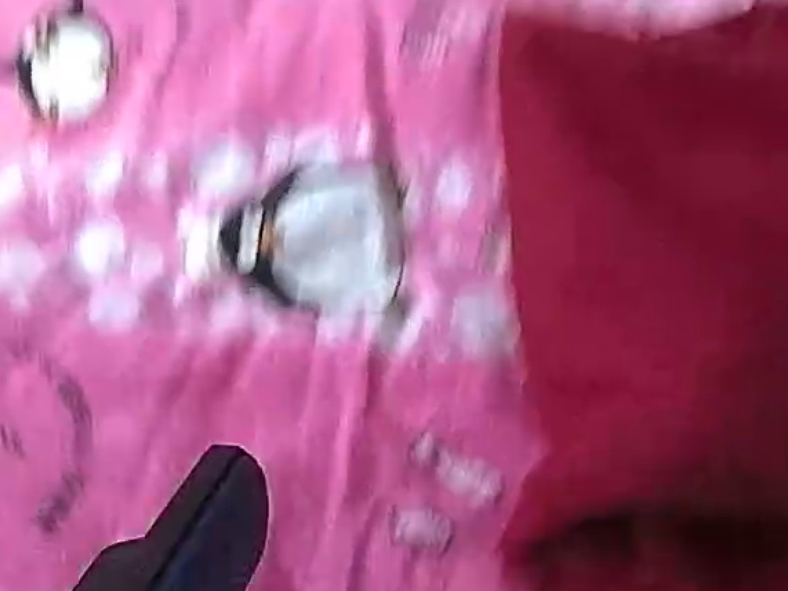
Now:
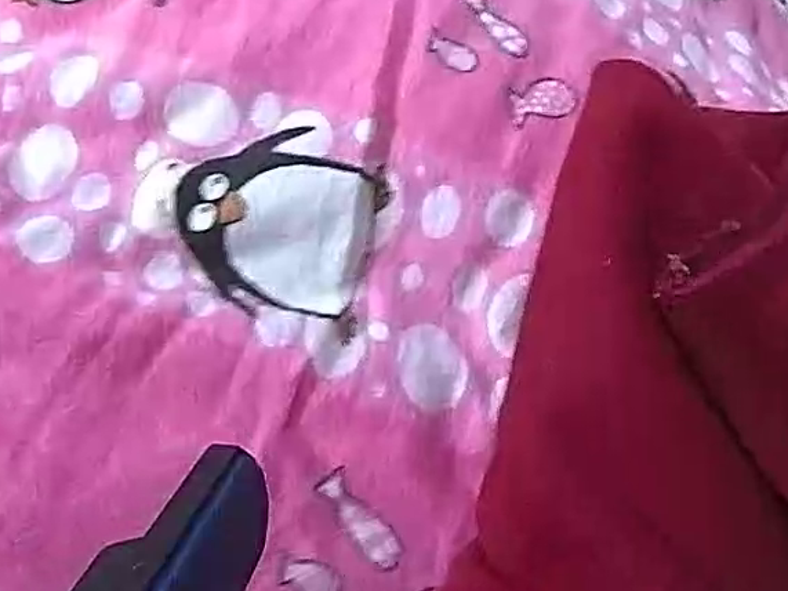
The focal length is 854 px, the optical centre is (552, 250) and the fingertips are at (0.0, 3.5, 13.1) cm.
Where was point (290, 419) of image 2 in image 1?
[371, 400]
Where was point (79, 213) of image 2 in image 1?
[139, 281]
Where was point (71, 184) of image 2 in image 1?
[126, 260]
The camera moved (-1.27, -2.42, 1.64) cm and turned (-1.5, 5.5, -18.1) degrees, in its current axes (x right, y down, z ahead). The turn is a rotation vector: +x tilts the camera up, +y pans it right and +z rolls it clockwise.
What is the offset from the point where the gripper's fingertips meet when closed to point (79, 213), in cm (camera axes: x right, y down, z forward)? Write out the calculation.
Match in image 1: (139, 281)
Lens distortion: large, but it mostly cancels out here
Corrected for the turn = (139, 281) rotated by (1.5, -5.5, 18.1) degrees = (48, 110)
Shift in y = 110 - 213 = -103 px
Pixels from centre = 110 - 250 = -140 px
Depth = (focal length * move down - pixels from centre * move ahead) / shift = (854 * (-2.42) - (-140) * 1.64) / (-103) = (-2066.68 - (-229.6)) / (-103) = -1837.08 / (-103) = 17.8 cm
Right of the camera ~ -11.0 cm
Down from the camera ~ -0.9 cm
Offset = (right, down, depth) - fingertips = (-11.0, -0.9, 17.8) - (0.0, 3.5, 13.1) = (-11.0, -4.4, 4.7) cm
Would closing now pinch that exact spot? no
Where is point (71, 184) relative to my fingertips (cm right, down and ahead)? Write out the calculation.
Match in image 1: (126, 260)
Lens distortion: large, but it mostly cancels out here
Corrected for the turn = (126, 260) rotated by (1.5, -5.5, 18.1) degrees = (41, 84)
Shift in y = 84 - 184 = -100 px
Pixels from centre = 84 - 250 = -166 px
Depth = (focal length * move down - pixels from centre * move ahead) / shift = (854 * (-2.42) - (-166) * 1.64) / (-100) = (-2066.68 - (-272.24)) / (-100) = -1794.44 / (-100) = 17.9 cm
Right of the camera ~ -11.4 cm
Down from the camera ~ -1.6 cm
Offset = (right, down, depth) - fingertips = (-11.4, -1.6, 17.9) - (0.0, 3.5, 13.1) = (-11.4, -5.1, 4.8) cm
Would closing now pinch that exact spot? no
